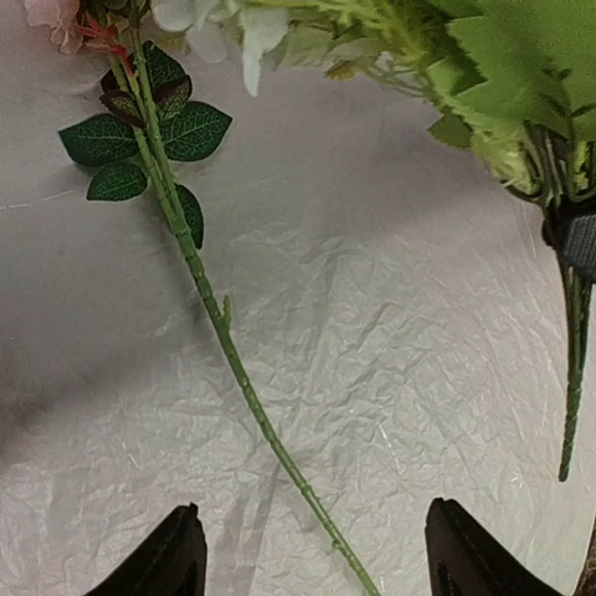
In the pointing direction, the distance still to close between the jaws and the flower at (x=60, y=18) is 0.140 m.
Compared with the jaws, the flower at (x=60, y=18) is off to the left.
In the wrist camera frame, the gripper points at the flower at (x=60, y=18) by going up.
